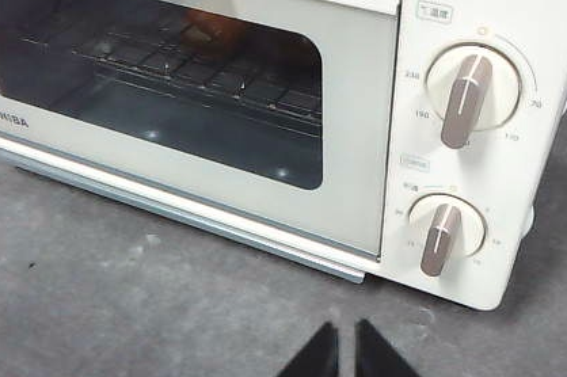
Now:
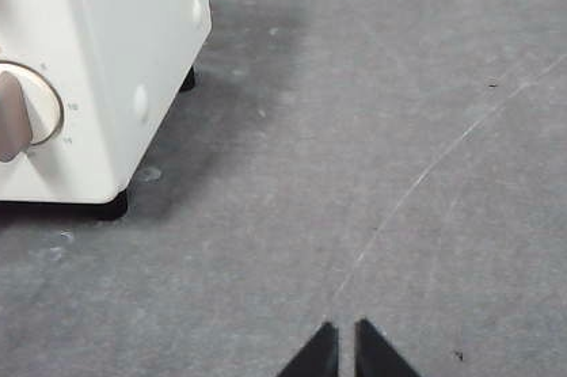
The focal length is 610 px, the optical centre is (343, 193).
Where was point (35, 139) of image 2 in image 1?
[452, 254]
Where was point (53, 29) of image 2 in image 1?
[512, 188]
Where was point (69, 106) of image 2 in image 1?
[493, 241]
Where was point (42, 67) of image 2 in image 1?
[486, 209]
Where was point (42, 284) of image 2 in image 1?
[414, 363]
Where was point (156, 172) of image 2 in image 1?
hidden
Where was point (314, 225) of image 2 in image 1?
out of view
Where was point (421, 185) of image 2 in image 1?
out of view
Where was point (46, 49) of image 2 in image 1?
[497, 199]
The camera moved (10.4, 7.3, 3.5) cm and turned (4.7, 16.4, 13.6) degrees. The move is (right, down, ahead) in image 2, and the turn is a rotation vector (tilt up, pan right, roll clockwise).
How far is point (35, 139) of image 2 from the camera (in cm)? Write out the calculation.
In image 1: (452, 254)
Lens distortion: small
Corrected for the turn = (452, 254) rotated by (-4.7, -16.4, -13.6) degrees = (295, 297)
Disparity in x = 295 − 35 = 260 px
Pixels from centre = 295 − 343 = -48 px
Depth = (focal length × move right − pixels from centre × move ahead) / disparity = (610 × 10.4 − (-48) × 3.5) / 260 = (6344 − (-168)) / 260 = 6512 / 260 = 25.0 cm
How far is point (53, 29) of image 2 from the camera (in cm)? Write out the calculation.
In image 1: (512, 188)
Lens distortion: small
Corrected for the turn = (512, 188) rotated by (-4.7, -16.4, -13.6) degrees = (335, 219)
Disparity in x = 335 − 53 = 282 px
Pixels from centre = 335 − 343 = -8 px
Depth = (focal length × move right − pixels from centre × move ahead) / disparity = (610 × 10.4 − (-8) × 3.5) / 282 = (6344 − (-28)) / 282 = 6372 / 282 = 22.6 cm
